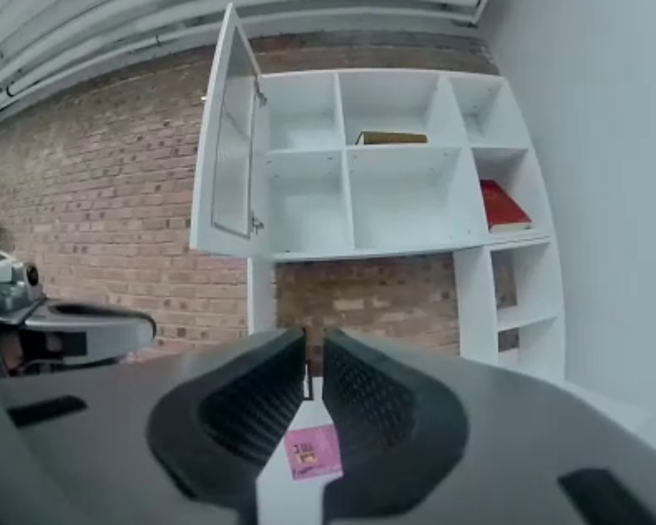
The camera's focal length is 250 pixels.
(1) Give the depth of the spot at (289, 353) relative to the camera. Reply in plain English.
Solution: The depth of the spot at (289, 353) is 105 millimeters.
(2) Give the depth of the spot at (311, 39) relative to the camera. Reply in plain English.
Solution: The depth of the spot at (311, 39) is 1069 millimeters.
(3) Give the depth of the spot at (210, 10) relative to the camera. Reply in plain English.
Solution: The depth of the spot at (210, 10) is 800 millimeters.
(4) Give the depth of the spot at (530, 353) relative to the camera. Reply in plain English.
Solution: The depth of the spot at (530, 353) is 832 millimeters.
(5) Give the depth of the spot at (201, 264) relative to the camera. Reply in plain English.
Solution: The depth of the spot at (201, 264) is 996 millimeters.
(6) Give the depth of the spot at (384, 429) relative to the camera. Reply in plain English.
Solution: The depth of the spot at (384, 429) is 80 millimeters.
